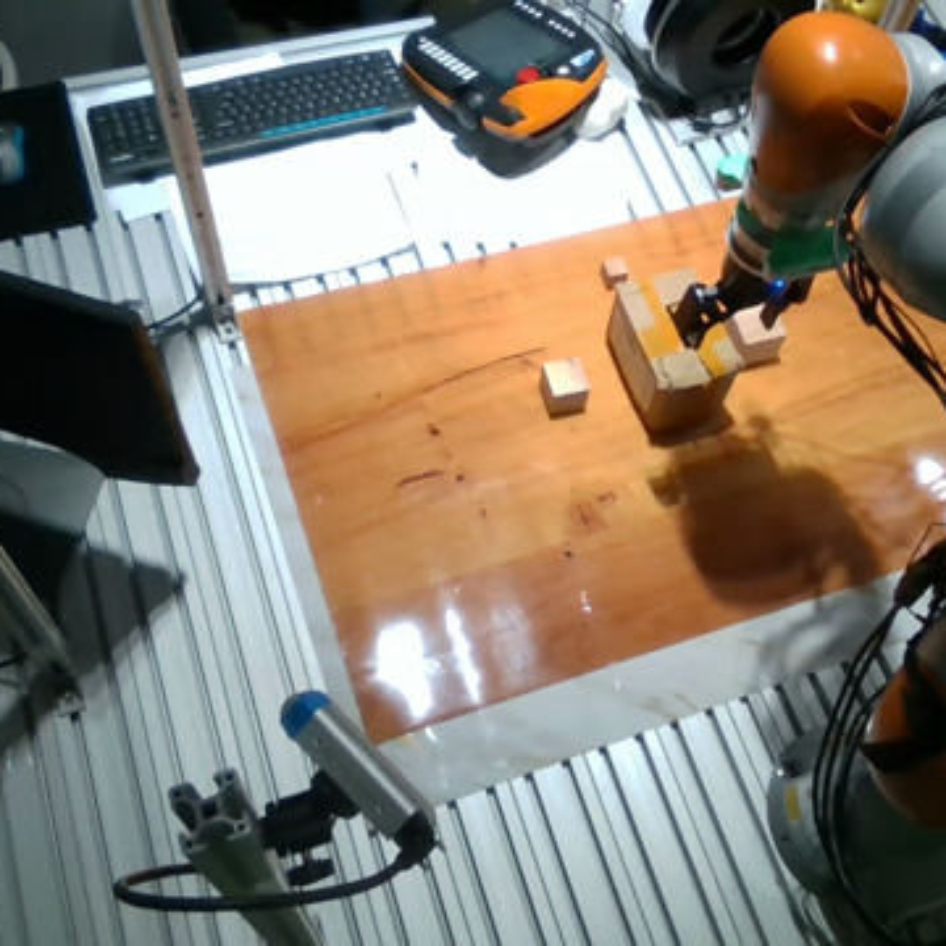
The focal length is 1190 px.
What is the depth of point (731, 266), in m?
1.21
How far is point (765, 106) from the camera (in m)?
1.01
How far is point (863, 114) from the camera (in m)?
0.96
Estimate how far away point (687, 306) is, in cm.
126.1
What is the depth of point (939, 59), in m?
1.00
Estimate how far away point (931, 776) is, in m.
0.94
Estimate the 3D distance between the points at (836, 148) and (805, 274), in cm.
28.6
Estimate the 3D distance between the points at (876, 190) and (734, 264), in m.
0.32
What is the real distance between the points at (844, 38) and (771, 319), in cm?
42.2
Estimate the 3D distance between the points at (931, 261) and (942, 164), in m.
0.07
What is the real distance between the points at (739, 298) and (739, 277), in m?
0.05
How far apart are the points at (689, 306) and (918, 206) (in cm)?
41.9
